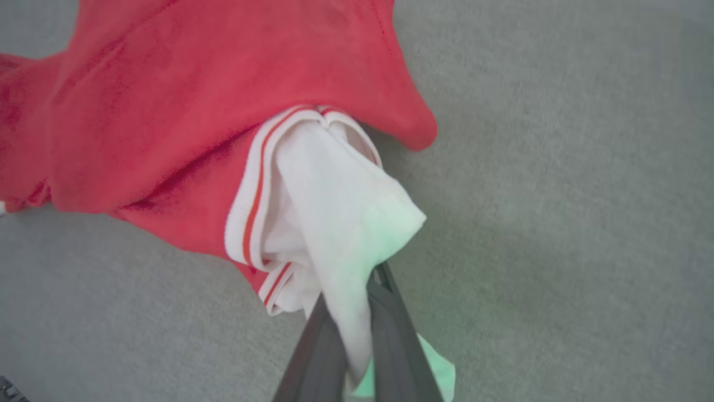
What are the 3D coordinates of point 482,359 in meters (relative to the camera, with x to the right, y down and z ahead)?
(0.064, 0.082, 0.142)

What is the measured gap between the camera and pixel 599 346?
0.453ft

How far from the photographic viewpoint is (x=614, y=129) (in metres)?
0.158

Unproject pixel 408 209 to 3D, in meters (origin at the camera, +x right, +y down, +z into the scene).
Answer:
(0.016, 0.003, 0.089)

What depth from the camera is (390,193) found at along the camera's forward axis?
89mm

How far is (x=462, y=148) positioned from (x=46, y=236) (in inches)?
11.22

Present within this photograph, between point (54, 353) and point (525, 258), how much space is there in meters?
0.301

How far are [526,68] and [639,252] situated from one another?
121 millimetres

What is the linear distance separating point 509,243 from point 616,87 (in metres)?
0.121

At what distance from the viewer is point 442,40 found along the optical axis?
0.178 meters

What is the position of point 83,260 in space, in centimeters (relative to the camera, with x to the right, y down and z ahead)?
(-18.2, 4.0, 17.8)

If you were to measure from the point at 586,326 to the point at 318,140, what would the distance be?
0.536 ft

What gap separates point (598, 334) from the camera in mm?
139

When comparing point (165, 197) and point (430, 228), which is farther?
point (430, 228)

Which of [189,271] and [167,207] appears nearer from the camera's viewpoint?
[167,207]

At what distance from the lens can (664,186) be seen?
0.150 m

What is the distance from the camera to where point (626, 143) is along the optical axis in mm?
156

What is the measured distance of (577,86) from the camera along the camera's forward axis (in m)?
0.166

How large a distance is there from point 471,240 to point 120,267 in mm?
215

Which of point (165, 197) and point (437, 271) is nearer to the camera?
point (165, 197)

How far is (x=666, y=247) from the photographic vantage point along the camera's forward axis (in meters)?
0.144
